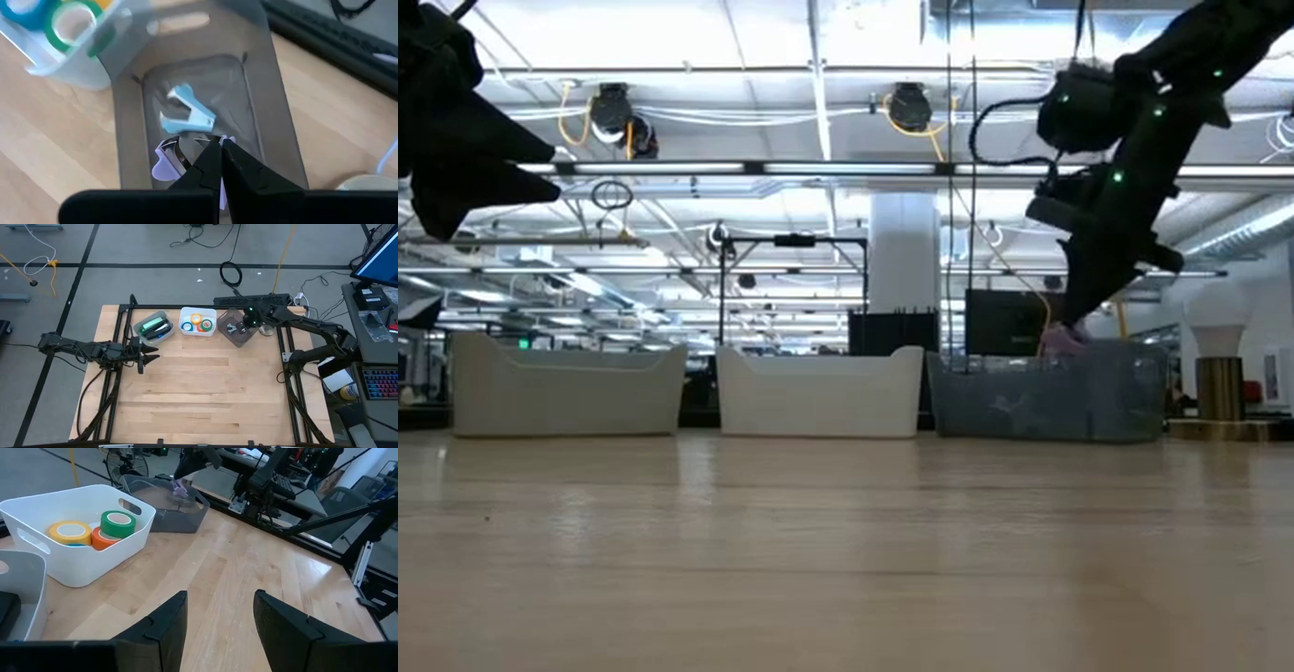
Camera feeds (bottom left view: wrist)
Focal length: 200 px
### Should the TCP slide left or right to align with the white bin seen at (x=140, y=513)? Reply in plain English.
To center on the white bin seen at (x=140, y=513), the arm must translate left.

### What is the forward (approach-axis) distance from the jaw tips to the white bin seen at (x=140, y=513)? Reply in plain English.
The white bin seen at (x=140, y=513) lies ahead of the gripper tips, along the gripper axis, by 30.7 centimetres.

